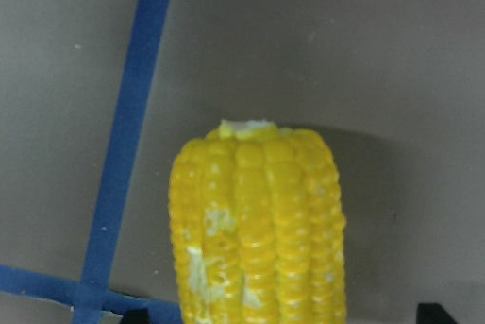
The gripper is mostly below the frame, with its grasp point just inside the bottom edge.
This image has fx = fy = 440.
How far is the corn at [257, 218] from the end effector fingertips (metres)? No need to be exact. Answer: Around 0.07 m
